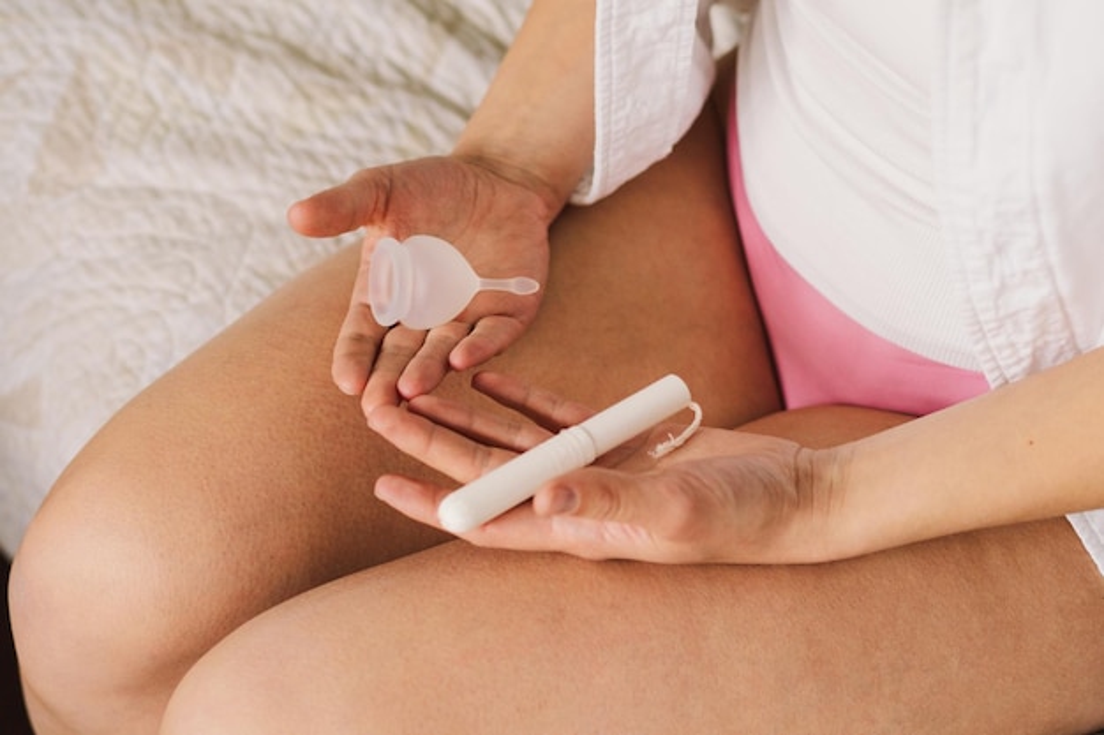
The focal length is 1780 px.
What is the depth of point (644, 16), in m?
0.788
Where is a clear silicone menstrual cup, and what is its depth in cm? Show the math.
Location: (427, 282)
Edge pixels: (369, 281), (538, 286)
Apparent span = √((538 − 369)² + (286 − 281)²) = 169 px
Actual span ≈ 7.0 cm
Distance = focal length × actual span / apparent span = 1780 × 7.0 / 169 = 73.7 cm
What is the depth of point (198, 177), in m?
0.971
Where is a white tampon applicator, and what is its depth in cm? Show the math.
Location: (561, 455)
Edge pixels: (441, 522), (685, 385)
Apparent span = √((685 − 441)² + (522 − 385)²) = 280 px
Actual span ≈ 10.5 cm
Distance = focal length × actual span / apparent span = 1780 × 10.5 / 280 = 66.8 cm
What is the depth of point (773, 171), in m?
0.815
